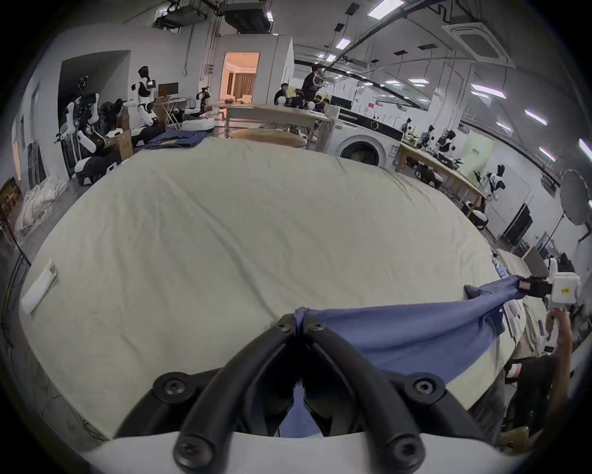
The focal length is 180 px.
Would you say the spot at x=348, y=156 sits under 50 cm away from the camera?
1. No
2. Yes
1
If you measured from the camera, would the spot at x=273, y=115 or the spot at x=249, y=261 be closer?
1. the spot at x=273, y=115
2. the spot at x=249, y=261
2
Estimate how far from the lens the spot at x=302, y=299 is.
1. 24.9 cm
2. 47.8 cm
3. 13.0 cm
1
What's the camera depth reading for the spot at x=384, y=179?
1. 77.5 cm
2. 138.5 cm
1
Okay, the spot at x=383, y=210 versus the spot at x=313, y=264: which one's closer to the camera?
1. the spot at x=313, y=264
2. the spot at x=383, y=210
1
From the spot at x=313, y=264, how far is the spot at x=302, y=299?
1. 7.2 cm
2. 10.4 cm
1
